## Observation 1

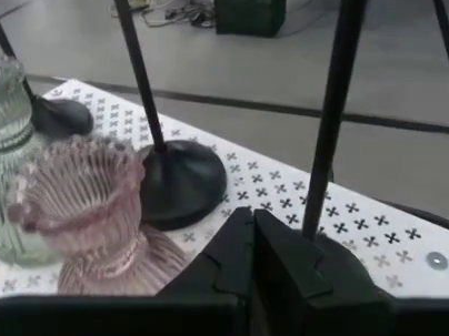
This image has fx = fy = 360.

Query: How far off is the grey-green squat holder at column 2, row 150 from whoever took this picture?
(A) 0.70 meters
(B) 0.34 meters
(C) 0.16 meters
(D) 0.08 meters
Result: (C) 0.16 meters
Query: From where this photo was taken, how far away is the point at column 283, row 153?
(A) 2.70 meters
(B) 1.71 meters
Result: (B) 1.71 meters
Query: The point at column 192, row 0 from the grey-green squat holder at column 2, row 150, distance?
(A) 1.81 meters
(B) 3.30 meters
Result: (B) 3.30 meters
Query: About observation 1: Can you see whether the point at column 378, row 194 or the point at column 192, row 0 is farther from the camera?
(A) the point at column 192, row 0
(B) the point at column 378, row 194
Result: (A) the point at column 192, row 0
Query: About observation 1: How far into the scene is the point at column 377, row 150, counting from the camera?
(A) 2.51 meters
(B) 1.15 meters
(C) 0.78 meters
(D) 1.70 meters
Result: (D) 1.70 meters
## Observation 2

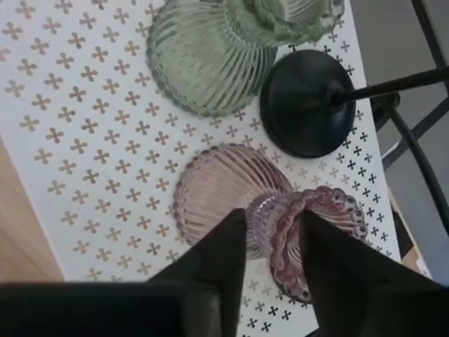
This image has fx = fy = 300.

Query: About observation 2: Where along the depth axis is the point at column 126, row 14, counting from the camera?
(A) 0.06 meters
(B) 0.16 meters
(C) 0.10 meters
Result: (B) 0.16 meters
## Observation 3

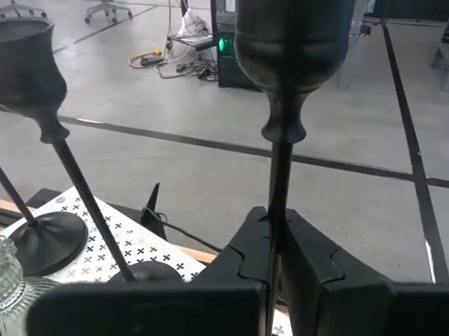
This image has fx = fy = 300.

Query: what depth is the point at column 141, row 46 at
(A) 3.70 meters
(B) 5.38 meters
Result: (A) 3.70 meters
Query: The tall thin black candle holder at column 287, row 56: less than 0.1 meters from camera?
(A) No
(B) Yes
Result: (B) Yes
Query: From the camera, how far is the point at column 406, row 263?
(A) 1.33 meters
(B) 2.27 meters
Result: (A) 1.33 meters
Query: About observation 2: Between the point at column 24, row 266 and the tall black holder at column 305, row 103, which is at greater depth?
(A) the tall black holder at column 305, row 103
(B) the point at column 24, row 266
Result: (B) the point at column 24, row 266
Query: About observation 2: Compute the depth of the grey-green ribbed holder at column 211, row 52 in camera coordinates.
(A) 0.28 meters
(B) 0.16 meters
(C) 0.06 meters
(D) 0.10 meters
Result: (B) 0.16 meters
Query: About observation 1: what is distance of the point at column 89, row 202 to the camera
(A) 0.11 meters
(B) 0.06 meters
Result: (A) 0.11 meters
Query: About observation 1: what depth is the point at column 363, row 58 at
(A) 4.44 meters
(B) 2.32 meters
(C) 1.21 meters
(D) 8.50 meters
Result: (B) 2.32 meters
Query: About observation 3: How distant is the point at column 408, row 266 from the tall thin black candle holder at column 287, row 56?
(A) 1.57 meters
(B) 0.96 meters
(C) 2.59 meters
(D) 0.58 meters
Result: (A) 1.57 meters
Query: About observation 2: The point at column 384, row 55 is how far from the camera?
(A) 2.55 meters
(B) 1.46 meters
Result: (B) 1.46 meters
